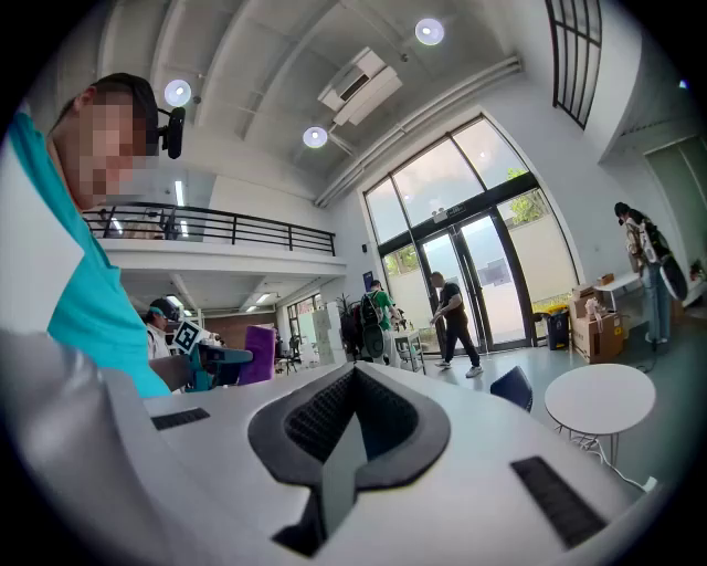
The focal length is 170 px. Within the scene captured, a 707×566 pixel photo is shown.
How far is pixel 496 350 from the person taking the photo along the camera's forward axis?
7.327ft

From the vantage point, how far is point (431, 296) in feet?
10.148

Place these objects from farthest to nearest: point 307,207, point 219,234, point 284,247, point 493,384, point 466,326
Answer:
1. point 307,207
2. point 284,247
3. point 219,234
4. point 466,326
5. point 493,384

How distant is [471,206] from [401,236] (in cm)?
153.8

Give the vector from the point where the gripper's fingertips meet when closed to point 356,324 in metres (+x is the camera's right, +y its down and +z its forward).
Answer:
(0.001, 0.776, 3.154)

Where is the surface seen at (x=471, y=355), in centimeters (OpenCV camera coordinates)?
(160.5, 101.9, 197.2)

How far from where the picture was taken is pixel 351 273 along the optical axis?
423.6cm

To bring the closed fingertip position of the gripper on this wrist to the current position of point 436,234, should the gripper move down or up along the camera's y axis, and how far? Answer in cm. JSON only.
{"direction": "up", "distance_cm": 99.3}

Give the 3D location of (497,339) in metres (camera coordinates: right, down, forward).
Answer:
(2.392, 0.971, 2.262)

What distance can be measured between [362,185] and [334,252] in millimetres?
1999

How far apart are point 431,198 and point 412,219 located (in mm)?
600

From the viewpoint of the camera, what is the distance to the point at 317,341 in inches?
175.87

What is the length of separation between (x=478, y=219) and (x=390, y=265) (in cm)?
206.7

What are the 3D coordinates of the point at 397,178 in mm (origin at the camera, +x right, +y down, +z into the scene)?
(1003, -2580, 3697)

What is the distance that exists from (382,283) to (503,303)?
2388mm

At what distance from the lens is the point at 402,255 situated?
3621mm

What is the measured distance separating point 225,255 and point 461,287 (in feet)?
13.747

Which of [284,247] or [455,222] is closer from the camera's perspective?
[455,222]

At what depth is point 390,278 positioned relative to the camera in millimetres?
3828

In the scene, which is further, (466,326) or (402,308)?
(402,308)

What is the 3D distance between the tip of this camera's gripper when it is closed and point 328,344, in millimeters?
4332

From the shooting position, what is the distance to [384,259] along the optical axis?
3.938 meters

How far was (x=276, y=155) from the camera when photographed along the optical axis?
3.614 meters

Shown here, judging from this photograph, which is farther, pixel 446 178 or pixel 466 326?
pixel 446 178

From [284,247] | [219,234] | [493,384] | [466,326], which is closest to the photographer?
[493,384]

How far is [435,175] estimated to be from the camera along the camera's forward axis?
3.030 meters

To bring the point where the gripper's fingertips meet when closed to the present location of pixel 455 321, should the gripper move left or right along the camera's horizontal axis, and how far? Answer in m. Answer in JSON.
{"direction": "right", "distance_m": 1.411}
